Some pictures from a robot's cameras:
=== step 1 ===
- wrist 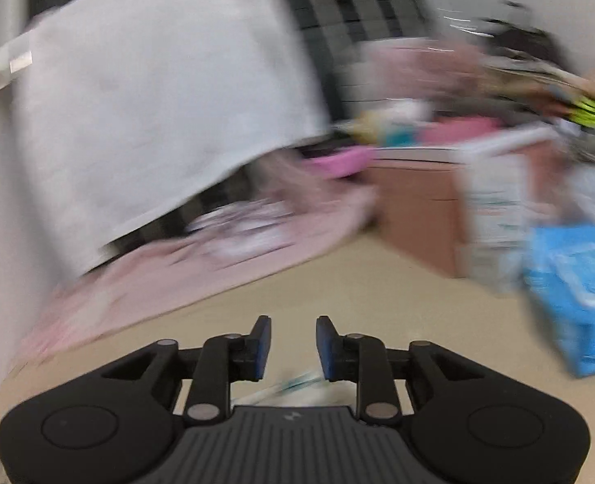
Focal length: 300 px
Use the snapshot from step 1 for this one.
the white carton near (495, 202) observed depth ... 23.7 cm
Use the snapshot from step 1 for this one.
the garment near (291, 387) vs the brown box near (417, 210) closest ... the garment
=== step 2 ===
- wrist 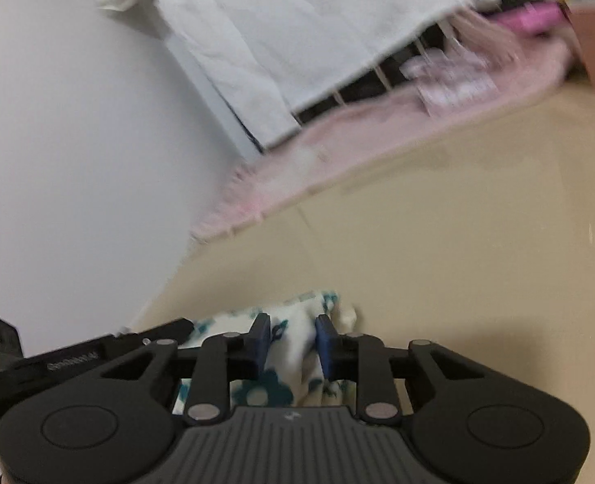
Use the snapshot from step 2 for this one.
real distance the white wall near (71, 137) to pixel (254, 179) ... 45.9 cm
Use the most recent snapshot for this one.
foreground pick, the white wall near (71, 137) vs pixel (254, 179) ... the white wall near (71, 137)
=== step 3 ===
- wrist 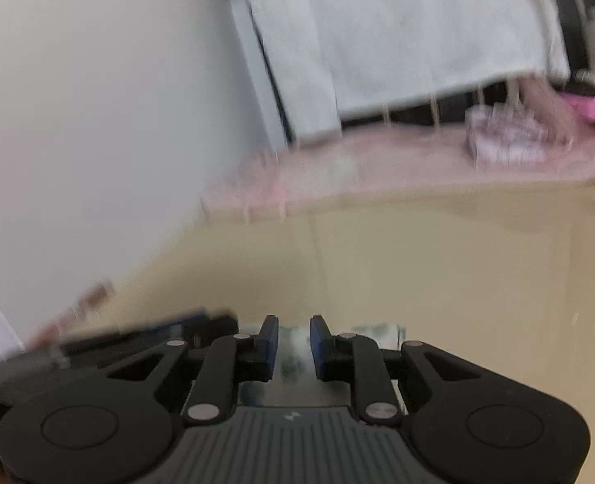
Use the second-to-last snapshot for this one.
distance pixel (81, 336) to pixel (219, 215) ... 42.0 cm
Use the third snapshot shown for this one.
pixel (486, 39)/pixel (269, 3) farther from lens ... pixel (269, 3)
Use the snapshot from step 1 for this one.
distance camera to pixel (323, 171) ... 59.6 cm
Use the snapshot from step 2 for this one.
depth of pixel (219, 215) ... 71.3 cm
